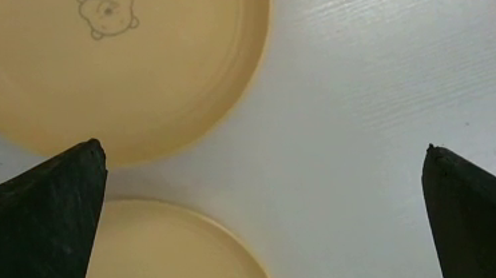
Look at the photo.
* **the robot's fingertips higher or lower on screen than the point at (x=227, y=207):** Higher.
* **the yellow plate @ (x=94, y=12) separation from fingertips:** 216mm.
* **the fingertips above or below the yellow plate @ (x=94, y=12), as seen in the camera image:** Below.
